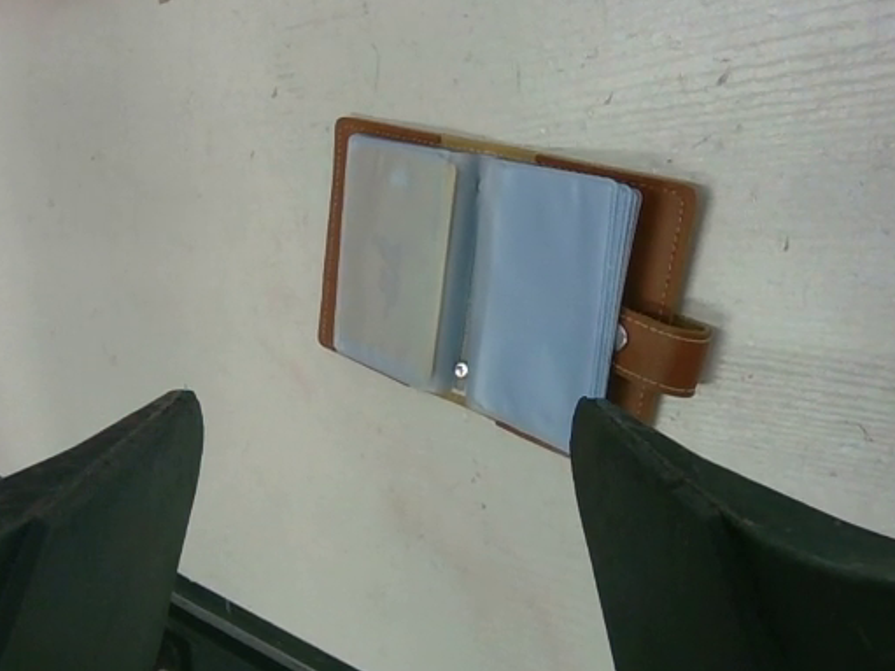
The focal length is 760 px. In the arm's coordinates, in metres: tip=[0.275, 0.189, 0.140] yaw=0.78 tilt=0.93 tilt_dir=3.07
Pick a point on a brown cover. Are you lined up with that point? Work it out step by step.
Brown cover: at (659, 360)
Spot straight below the gripper: (654, 304)
Error right in the picture: about 0.006 m
Error up in the picture: about -0.016 m
Picture right, in the arm's axes = (cos(yaw), sin(yaw)) = (cos(0.78), sin(0.78)) = (0.711, 0.703)
Picture up, in the arm's axes = (-sin(yaw), cos(yaw)) = (-0.703, 0.711)
Move = error right * picture right + error up * picture up = 0.006 * (0.711, 0.703) + (-0.016) * (-0.703, 0.711) = (0.016, -0.007) m
New position = tip + move = (0.275, 0.189) + (0.016, -0.007) = (0.291, 0.182) m
Distance to move = sqrt(0.016^2 + (-0.007)^2) = 0.017 m
Lined up (within 0.02 m)? 0.017 < 0.02, so yes
